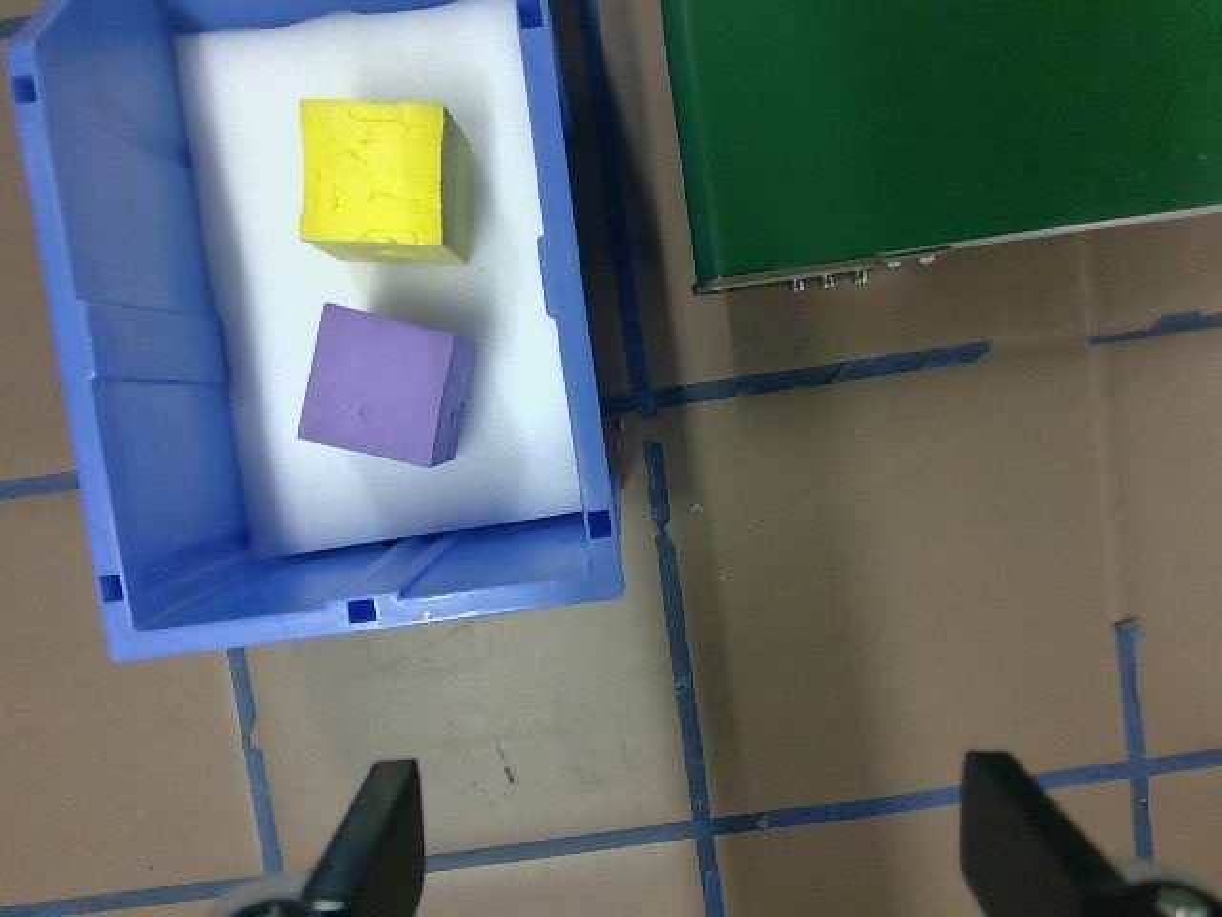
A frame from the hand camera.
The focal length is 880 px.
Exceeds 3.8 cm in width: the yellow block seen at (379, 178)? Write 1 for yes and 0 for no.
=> 1
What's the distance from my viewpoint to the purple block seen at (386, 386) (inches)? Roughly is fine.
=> 15 in
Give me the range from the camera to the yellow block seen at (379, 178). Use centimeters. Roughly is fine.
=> 37 cm
